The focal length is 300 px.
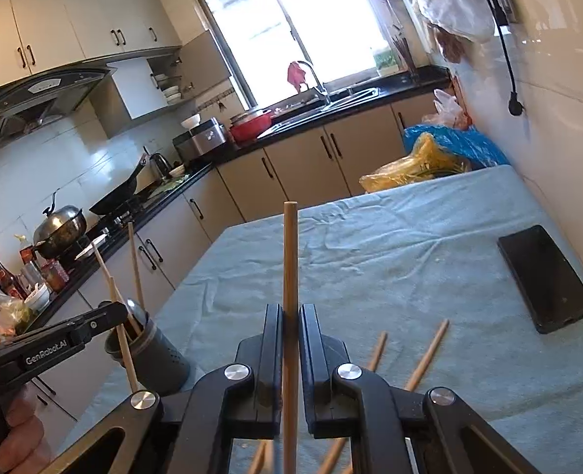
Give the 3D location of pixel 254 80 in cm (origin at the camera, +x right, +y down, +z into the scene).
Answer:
(-28.0, -119.0, 206.7)

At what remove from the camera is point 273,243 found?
2.010 ft

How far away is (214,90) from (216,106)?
0.13m

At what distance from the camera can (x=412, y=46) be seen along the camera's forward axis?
1463 mm

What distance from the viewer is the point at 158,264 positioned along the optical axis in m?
1.29

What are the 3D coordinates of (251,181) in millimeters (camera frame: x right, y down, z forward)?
(-242, -335, 1786)

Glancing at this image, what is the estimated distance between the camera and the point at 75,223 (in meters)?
1.08

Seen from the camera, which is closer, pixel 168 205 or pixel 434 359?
pixel 434 359

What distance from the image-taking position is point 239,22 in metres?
1.83

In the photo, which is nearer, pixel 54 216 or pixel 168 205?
pixel 54 216

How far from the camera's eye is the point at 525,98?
1.467 feet

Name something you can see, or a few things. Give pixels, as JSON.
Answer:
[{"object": "black phone", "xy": [546, 278]}]

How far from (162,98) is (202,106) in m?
0.44

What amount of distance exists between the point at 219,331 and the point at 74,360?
32.70 inches

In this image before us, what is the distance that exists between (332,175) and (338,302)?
51.43 inches

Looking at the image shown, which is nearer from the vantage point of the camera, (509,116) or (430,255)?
(430,255)

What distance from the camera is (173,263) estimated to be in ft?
4.49

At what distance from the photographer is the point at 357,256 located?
1.518ft
